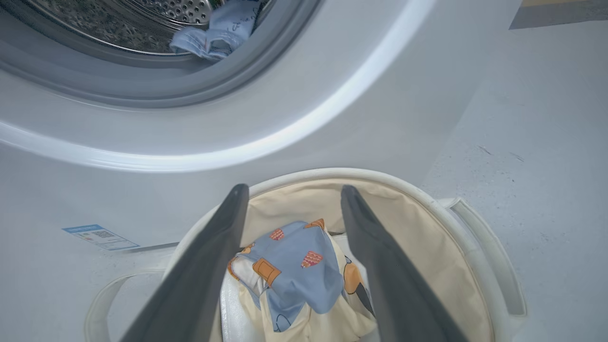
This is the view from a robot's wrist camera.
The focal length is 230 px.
Weighing the surface at (327, 172) against the surface at (456, 74) for camera distance, the nearer is the surface at (456, 74).
From where the picture was taken, the surface at (170, 13) is about 45 centimetres away.
The estimated depth of the surface at (297, 322) from the camera is 23 centimetres.
A string stretched from the surface at (327, 172) to the surface at (446, 11) would measure 19 centimetres.
The distance separating the surface at (297, 322) and the surface at (250, 170) is roughly 17 centimetres.
From the lens, the surface at (476, 33) is about 18 centimetres away.
The distance from the camera to the surface at (250, 170) comes out to 29 centimetres.
